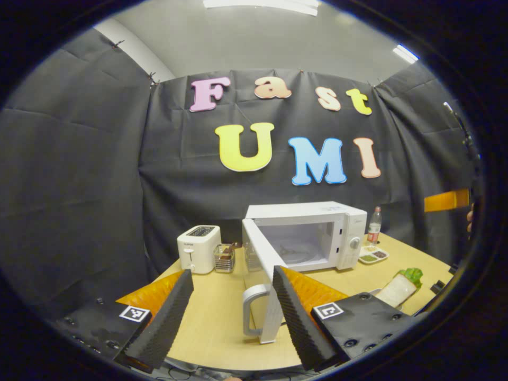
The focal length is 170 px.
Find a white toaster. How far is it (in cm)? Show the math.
Location: (199, 239)
Edge pixels: (178, 249), (214, 249)
Span in the image = 214 - 178 = 36 px
Actual span ≈ 13.9 cm
Distance from the camera = focal length * actual span / span in the image = 170 * 13.9 / 36 = 65.6 cm
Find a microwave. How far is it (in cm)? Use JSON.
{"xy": [303, 237], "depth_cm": 71.9}
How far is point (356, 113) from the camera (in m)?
0.842
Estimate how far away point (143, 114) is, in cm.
94.4
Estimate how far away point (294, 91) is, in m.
0.912
